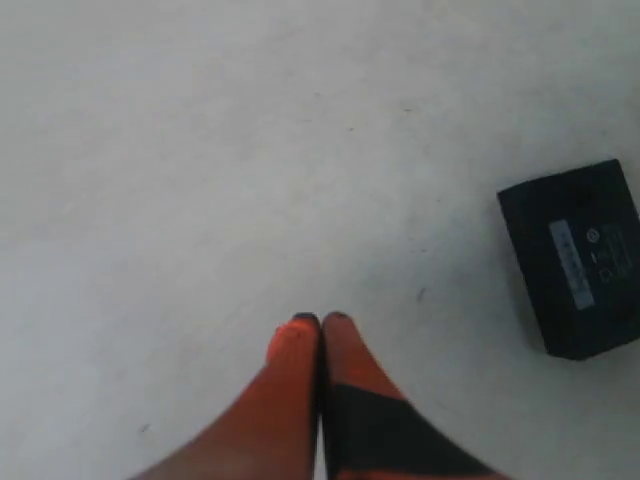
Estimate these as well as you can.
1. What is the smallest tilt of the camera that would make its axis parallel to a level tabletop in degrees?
77 deg
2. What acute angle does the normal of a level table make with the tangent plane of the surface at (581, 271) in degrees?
85 deg
